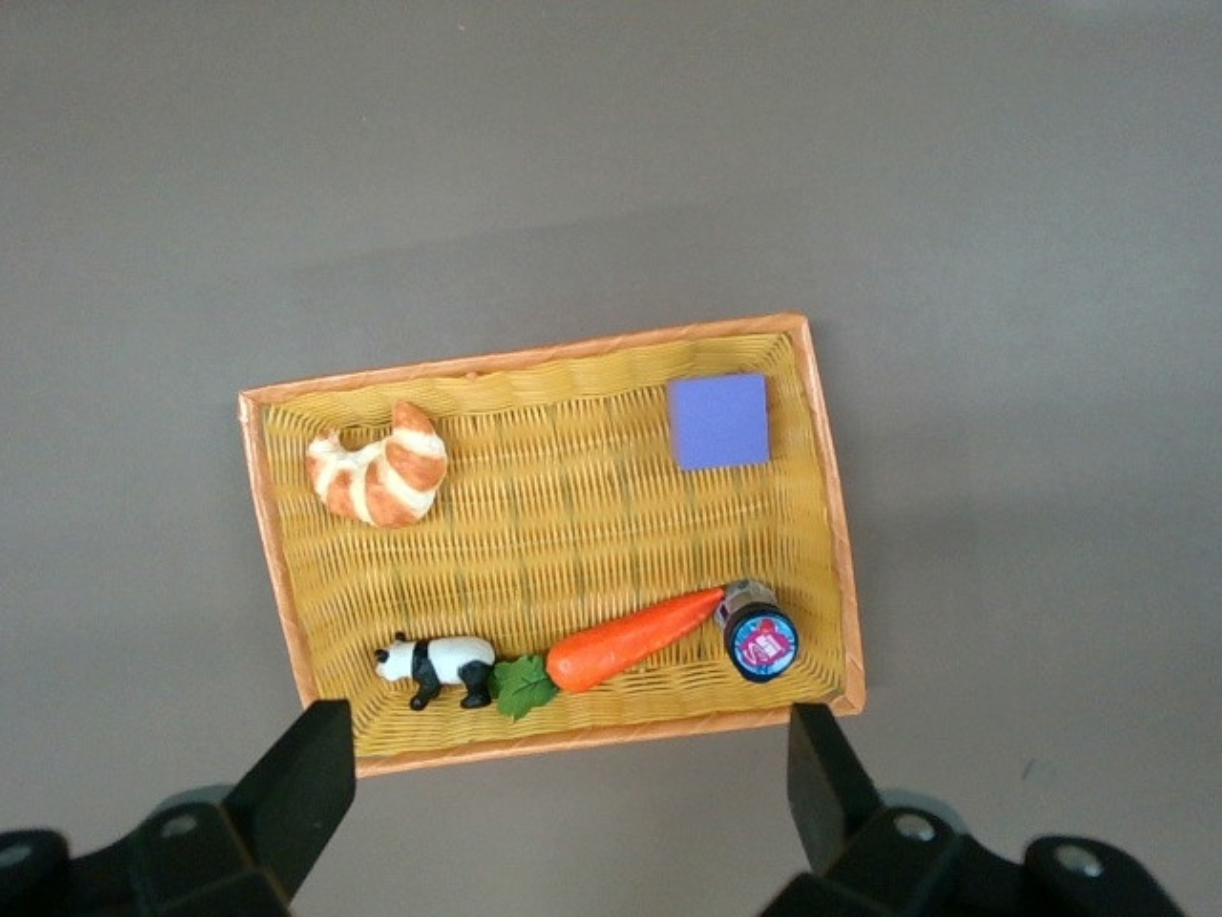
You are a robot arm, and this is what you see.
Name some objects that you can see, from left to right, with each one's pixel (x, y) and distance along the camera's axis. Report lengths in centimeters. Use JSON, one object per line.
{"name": "toy croissant", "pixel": [392, 482], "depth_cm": 51.8}
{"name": "panda figurine", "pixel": [466, 661], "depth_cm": 54.5}
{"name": "yellow wicker basket", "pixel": [564, 505], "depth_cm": 56.6}
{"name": "orange toy carrot", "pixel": [585, 660], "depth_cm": 54.2}
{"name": "blue block", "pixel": [715, 421], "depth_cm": 49.9}
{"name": "small jar", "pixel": [760, 640], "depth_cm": 48.7}

